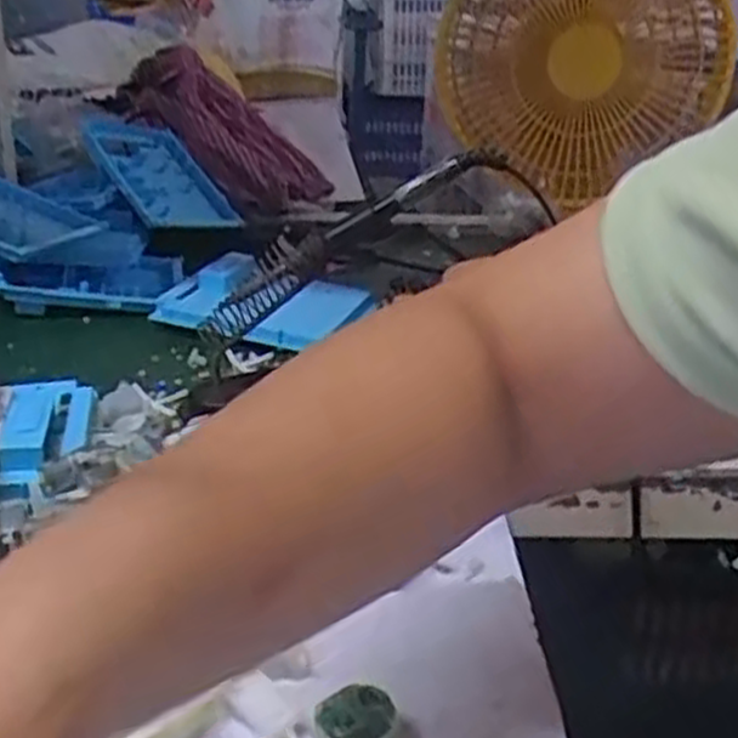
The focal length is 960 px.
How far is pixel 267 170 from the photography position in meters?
1.045

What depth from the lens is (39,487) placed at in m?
0.500

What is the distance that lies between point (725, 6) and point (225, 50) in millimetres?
1239

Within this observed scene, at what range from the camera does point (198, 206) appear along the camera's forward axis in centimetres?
100.2

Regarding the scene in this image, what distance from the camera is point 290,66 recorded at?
2.066 m

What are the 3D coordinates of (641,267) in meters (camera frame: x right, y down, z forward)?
(0.082, -0.031, 0.289)

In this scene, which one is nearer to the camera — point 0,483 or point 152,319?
point 0,483

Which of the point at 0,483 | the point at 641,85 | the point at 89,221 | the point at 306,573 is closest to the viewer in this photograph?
the point at 306,573

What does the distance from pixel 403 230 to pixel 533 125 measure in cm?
24.8

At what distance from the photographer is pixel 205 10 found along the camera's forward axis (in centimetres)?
183.8

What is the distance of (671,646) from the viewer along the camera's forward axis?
1027mm

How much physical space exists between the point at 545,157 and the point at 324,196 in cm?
44.7

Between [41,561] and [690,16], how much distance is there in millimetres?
673

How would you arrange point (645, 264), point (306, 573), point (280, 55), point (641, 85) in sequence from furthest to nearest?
point (280, 55) > point (641, 85) > point (645, 264) > point (306, 573)

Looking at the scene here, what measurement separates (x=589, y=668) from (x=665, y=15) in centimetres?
61.1

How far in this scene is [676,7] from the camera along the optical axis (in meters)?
0.714

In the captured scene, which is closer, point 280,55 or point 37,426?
point 37,426

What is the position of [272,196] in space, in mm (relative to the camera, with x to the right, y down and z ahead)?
(-107, -192, 1053)

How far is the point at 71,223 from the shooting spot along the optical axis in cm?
87.6

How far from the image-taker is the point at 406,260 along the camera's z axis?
984 millimetres

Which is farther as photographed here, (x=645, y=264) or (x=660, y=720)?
(x=660, y=720)

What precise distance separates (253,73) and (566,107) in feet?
3.941

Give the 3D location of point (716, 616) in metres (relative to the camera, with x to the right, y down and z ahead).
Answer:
(0.375, 0.266, 1.053)
